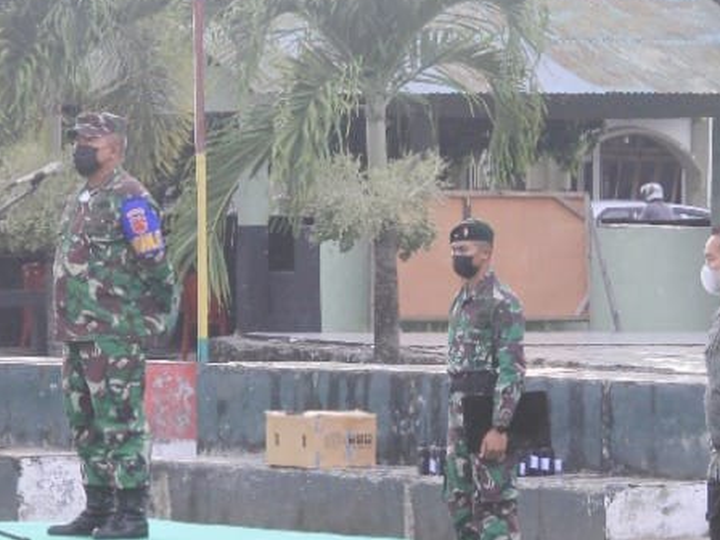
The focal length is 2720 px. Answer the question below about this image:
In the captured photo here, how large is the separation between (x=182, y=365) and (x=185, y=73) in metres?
9.71

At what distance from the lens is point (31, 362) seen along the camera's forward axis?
772 inches

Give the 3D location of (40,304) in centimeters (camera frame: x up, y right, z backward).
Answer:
(-38, -350, -3037)

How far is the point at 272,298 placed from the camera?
33.0m

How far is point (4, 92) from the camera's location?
26.3m

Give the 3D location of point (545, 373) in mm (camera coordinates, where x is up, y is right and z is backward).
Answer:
(-658, 1175, -17204)

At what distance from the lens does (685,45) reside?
34304 mm

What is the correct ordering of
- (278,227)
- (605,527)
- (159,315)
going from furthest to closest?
(278,227) → (605,527) → (159,315)

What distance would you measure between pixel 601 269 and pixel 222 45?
8.08 meters

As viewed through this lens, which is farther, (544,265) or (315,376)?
(544,265)

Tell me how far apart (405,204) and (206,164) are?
1851mm

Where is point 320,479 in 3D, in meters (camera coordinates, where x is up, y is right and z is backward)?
(-1.30, -0.24, -16.86)

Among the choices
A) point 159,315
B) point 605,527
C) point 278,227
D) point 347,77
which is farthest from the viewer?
point 278,227

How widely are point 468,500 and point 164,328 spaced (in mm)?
2320

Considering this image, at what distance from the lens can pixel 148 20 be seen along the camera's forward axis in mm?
27241

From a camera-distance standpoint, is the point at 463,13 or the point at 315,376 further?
the point at 463,13

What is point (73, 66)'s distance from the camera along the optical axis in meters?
26.2

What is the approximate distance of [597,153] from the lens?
146 feet

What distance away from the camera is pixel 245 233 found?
108ft

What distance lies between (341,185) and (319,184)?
30 centimetres

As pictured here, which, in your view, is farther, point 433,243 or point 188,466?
point 433,243

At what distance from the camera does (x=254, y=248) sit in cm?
3301

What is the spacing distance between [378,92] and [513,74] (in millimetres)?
1238
